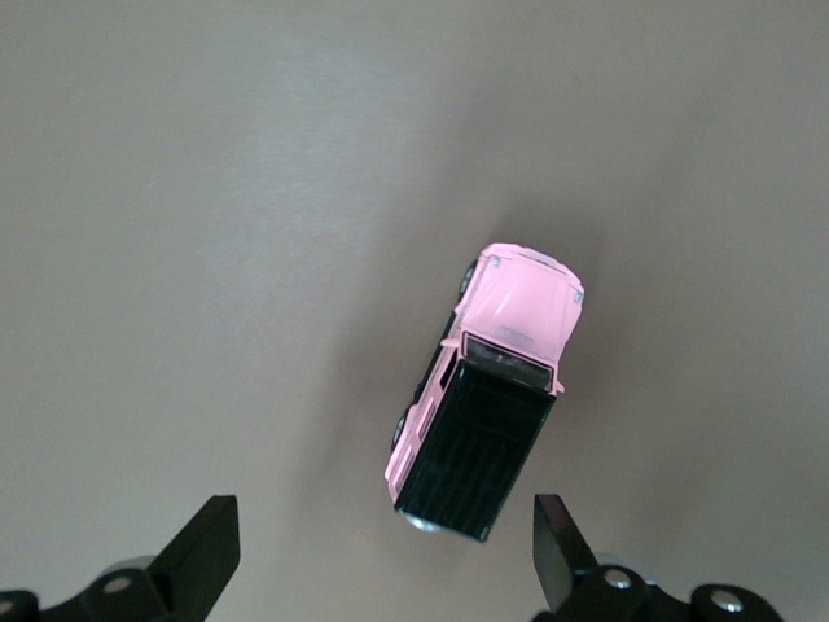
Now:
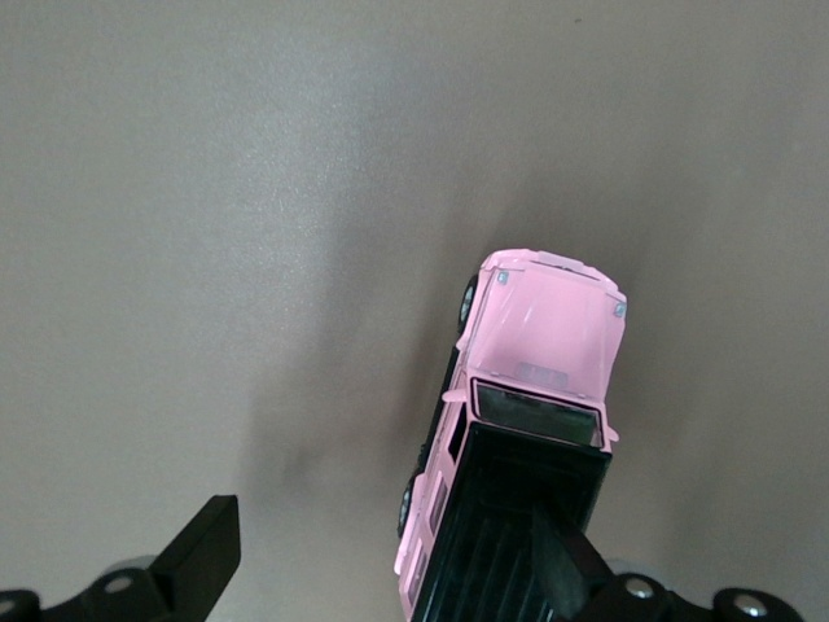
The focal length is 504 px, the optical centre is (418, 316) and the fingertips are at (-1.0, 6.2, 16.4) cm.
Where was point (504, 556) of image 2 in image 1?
[470, 458]
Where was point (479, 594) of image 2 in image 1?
[449, 484]
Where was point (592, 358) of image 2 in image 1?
[553, 330]
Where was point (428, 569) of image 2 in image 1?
[414, 463]
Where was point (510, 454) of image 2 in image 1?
[484, 386]
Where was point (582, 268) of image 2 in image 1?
[555, 264]
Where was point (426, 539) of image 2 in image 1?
[415, 444]
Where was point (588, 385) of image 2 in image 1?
[547, 349]
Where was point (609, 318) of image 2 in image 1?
[569, 302]
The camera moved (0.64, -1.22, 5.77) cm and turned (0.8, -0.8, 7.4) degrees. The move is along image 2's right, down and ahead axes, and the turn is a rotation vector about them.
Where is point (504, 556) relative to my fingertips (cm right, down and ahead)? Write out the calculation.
Match in image 1: (470, 458)
Lens distortion: small
Corrected for the turn = (470, 458) rotated by (-0.8, 0.8, -7.4) degrees = (496, 457)
Shift in y = 457 - 556 = -99 px
Pixels from centre = 457 - 316 = 141 px
Depth = (focal length × move down - pixels from centre × move ahead) / shift = (504 × (-1.22) - 141 × 5.77) / (-99) = (-614.88 - 813.57) / (-99) = -1428.45 / (-99) = 14.4 cm
Right of the camera = (x - centre x) × depth / focal length = (504 - 418) × 14.4 / 504 = 2.5 cm
Down from the camera = (y - centre y) × depth / focal length = (556 - 316) × 14.4 / 504 = 6.9 cm
From the fingertips = (right, down, depth) - fingertips = (2.5, 6.9, 14.4) - (-1.0, 6.2, 16.4) = (3.5, 0.7, -2.0) cm
Between the fingers? maybe
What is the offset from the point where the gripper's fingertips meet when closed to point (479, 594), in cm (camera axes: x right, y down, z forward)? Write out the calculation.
Match in image 1: (449, 484)
Lens distortion: small
Corrected for the turn = (449, 484) rotated by (-0.8, 0.8, -7.4) degrees = (478, 486)
Shift in y = 486 - 594 = -108 px
Pixels from centre = 486 - 316 = 170 px
Depth = (focal length × move down - pixels from centre × move ahead) / shift = (504 × (-1.22) - 170 × 5.77) / (-108) = (-614.88 - 980.9) / (-108) = -1595.78 / (-108) = 14.8 cm
Right of the camera = (x - centre x) × depth / focal length = (479 - 418) × 14.8 / 504 = 1.8 cm
Down from the camera = (y - centre y) × depth / focal length = (594 - 316) × 14.8 / 504 = 8.2 cm
From the fingertips = (right, down, depth) - fingertips = (1.8, 8.2, 14.8) - (-1.0, 6.2, 16.4) = (2.8, 2.0, -1.6) cm
Between the fingers? no
